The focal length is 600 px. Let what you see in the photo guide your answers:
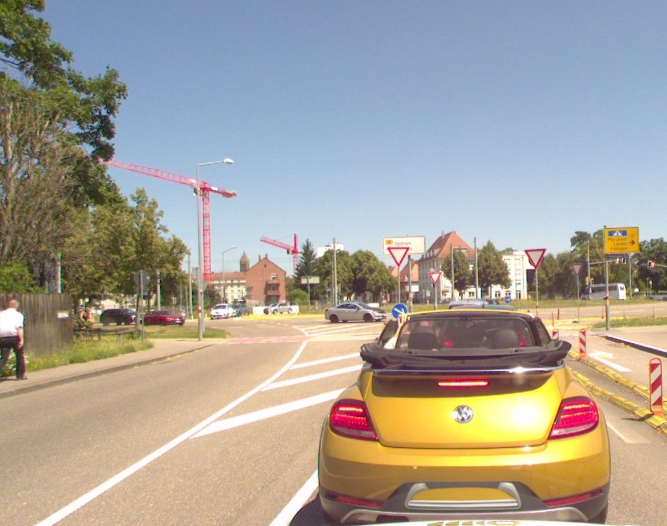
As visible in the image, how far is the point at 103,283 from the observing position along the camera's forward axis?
44.5 metres

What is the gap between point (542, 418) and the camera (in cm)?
323

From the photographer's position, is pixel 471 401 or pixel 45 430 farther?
pixel 45 430

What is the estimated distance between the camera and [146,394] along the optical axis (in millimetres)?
11868

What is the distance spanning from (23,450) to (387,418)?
5.74m

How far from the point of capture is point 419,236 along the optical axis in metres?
25.6

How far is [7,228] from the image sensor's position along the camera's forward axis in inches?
751

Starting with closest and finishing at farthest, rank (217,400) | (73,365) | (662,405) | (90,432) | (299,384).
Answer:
(662,405) → (90,432) → (217,400) → (299,384) → (73,365)

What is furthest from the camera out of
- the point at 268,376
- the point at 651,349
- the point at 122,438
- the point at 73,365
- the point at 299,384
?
the point at 73,365

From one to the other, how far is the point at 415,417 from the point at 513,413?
0.57m

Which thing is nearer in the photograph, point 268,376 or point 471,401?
point 471,401

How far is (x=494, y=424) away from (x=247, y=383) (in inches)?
375

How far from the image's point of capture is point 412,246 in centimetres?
2559

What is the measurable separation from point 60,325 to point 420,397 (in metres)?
18.6

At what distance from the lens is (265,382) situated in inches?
482

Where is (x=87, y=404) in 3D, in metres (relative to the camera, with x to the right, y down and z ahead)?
(-3.89, 2.37, 11.05)

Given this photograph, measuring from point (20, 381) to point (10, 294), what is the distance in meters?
3.85

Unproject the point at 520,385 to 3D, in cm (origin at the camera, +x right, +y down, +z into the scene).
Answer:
(113, 72, 336)

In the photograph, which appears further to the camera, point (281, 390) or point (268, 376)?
point (268, 376)

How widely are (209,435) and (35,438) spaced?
2.36m

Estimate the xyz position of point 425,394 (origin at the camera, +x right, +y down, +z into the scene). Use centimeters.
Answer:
(58, 77, 346)

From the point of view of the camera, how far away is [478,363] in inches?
142

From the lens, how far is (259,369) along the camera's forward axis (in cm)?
1518
